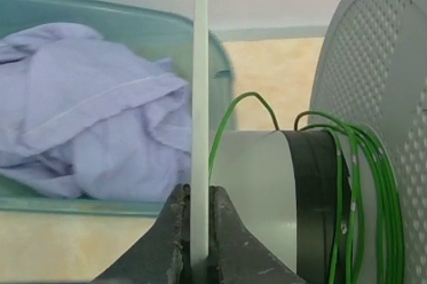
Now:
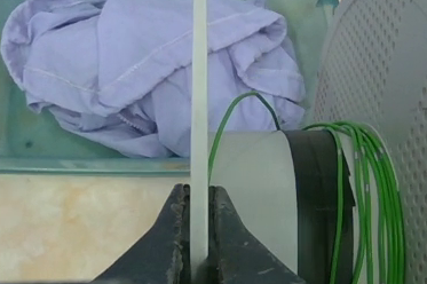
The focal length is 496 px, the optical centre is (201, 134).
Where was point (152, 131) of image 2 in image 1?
[68, 172]
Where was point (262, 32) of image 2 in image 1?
[171, 95]
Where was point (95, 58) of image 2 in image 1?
[23, 103]
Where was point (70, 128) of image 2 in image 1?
out of view
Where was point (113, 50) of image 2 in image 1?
[41, 98]
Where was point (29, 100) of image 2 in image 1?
out of view
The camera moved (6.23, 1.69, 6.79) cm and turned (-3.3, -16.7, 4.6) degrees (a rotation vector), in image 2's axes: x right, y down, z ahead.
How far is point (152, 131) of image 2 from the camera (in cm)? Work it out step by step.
Match in image 1: (68, 172)
Lens distortion: small
Without the rotation = (68, 172) rotated by (3.3, 16.7, -4.6) degrees = (218, 147)
Shift in x = 218 - 152 = 66 px
Pixels from centre = 218 - 201 = 17 px
Depth = (focal length * move right - pixels from centre * move ahead) / shift = (496 * 6.23 - 17 * 6.79) / 66 = (3090.08 - 115.43) / 66 = 2974.65 / 66 = 45.1 cm
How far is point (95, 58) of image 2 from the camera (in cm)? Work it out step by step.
Match in image 1: (23, 103)
Lens distortion: small
Without the rotation = (23, 103) rotated by (3.3, 16.7, -4.6) degrees = (171, 85)
Shift in x = 171 - 95 = 76 px
Pixels from centre = 171 - 201 = -30 px
Depth = (focal length * move right - pixels from centre * move ahead) / shift = (496 * 6.23 - (-30) * 6.79) / 76 = (3090.08 - (-203.7)) / 76 = 3293.78 / 76 = 43.3 cm
